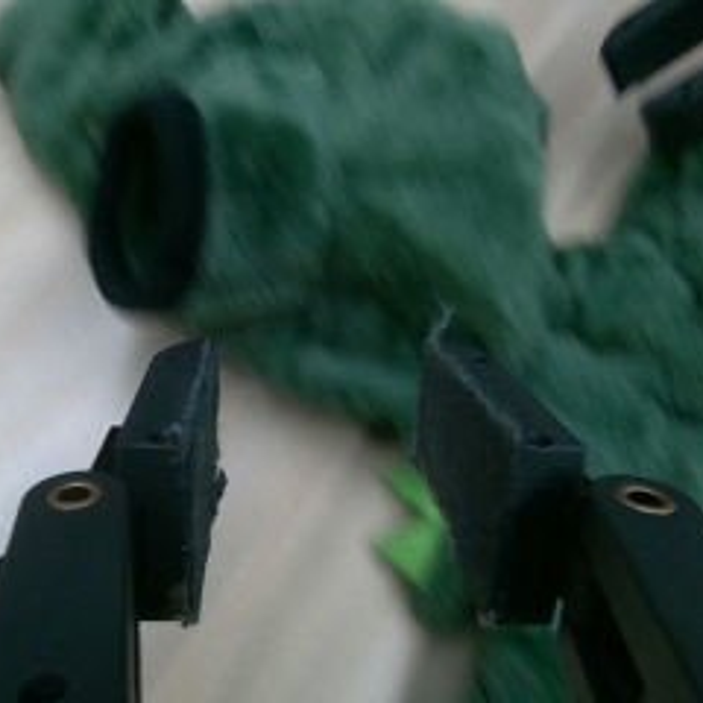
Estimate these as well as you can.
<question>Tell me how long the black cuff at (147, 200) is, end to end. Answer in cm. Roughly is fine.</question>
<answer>5 centimeters</answer>
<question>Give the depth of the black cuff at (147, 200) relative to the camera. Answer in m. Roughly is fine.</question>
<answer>0.17 meters</answer>
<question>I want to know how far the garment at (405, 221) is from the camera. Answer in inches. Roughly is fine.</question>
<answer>6 inches</answer>
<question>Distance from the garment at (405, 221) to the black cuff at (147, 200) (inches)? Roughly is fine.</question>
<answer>3 inches</answer>
